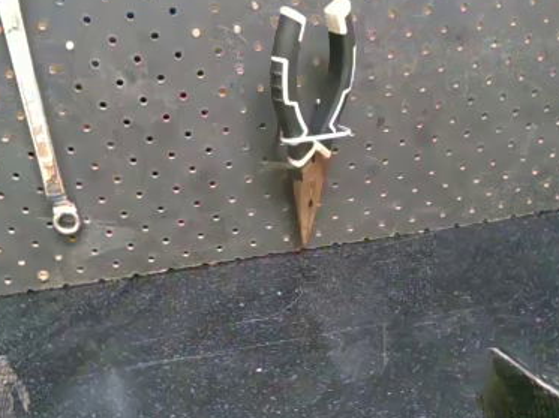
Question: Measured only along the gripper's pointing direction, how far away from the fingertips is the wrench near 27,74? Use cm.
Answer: 21.4cm

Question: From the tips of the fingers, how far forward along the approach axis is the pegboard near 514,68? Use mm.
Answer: 294mm

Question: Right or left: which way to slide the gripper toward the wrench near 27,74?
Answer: left

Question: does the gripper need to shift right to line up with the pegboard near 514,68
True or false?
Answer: true

